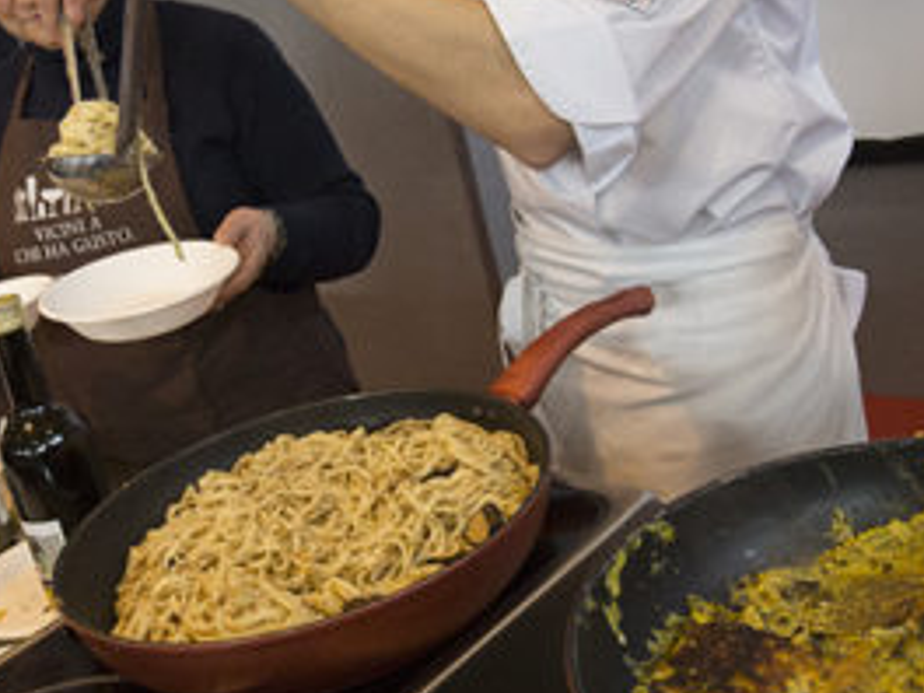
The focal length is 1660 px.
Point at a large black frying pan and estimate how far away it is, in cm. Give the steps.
Pixel: (365, 624)
Endpoints: (99, 659), (652, 302)
Size in the image = sqrt((652 - 99)^2 + (659 - 302)^2) = 658 px
Real size ≈ 38.9 cm
Depth = focal length * real size / size in the image = 1660 * 38.9 / 658 = 98.1 cm
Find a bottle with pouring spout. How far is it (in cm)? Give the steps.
Pixel: (40, 442)
Endpoints: (5, 295), (50, 582)
Size in the image = sqrt((50 - 5)^2 + (582 - 295)^2) = 291 px
Real size ≈ 23.6 cm
Depth = focal length * real size / size in the image = 1660 * 23.6 / 291 = 134.6 cm
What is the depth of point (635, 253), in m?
1.587
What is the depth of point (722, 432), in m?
1.584
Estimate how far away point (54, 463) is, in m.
1.345
